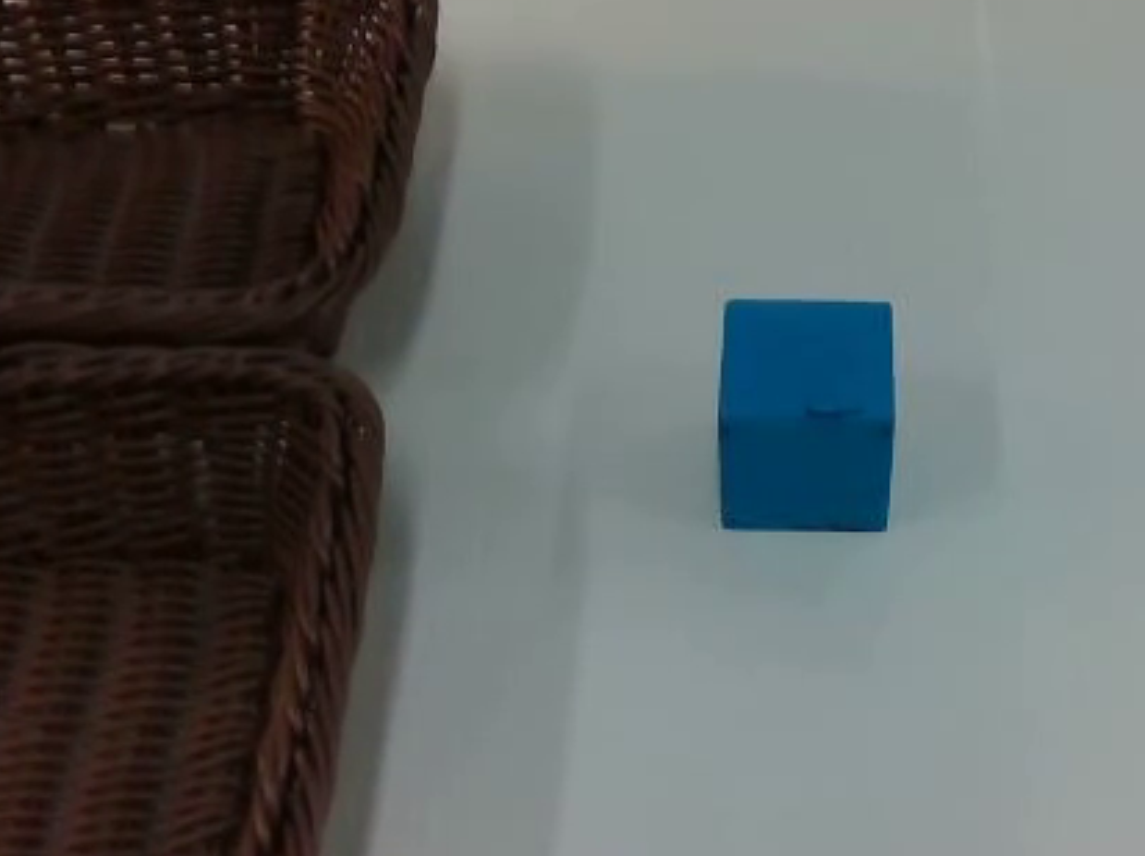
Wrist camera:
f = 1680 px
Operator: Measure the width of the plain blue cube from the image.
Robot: 0.048 metres
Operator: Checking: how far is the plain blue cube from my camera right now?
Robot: 0.475 metres
